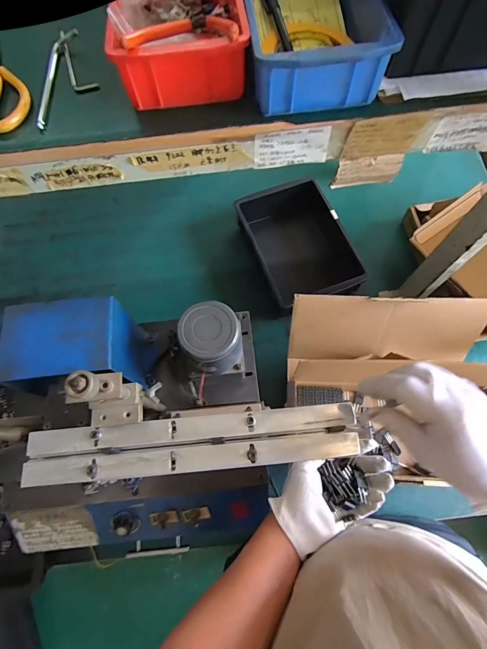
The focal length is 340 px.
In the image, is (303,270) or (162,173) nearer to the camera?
(162,173)

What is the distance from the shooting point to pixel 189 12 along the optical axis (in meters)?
0.397

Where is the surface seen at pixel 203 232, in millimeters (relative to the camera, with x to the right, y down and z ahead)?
(-100, -233, 848)

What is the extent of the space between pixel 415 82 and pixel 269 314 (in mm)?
472

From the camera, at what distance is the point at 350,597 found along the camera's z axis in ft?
0.947

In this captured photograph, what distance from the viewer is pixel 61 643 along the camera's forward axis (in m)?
1.093

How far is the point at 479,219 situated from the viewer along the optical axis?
1.640 feet

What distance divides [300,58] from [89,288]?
24.90 inches

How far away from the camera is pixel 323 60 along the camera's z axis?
297mm

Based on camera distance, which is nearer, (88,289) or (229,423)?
(229,423)

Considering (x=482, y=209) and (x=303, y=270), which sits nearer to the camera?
(x=482, y=209)

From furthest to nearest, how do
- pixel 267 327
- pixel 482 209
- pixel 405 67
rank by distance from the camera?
pixel 267 327, pixel 482 209, pixel 405 67

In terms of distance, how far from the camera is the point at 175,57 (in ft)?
1.045

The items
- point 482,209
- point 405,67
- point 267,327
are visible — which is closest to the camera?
point 405,67

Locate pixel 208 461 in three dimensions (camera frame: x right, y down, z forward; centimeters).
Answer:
(-3.8, 14.6, 35.8)

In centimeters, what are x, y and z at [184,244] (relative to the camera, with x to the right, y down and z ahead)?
(-14.8, -19.9, 84.0)

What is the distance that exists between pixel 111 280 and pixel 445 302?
67.0cm

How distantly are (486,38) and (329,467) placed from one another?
482 millimetres

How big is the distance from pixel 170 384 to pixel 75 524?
0.236 metres

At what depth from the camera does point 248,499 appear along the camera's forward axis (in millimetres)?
470

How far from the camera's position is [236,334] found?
0.406 meters

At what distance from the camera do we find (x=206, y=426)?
37.0 cm

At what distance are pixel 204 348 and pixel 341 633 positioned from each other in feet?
0.933
